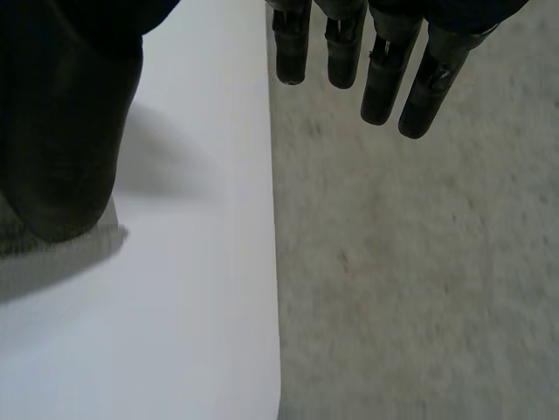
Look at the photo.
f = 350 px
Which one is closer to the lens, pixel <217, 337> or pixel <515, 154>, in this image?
Pixel <217, 337>
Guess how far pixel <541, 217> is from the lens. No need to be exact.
441 mm
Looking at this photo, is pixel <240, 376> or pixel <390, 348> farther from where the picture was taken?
Pixel <390, 348>
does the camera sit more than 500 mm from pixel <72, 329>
No
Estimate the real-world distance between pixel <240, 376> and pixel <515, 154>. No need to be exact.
452 mm
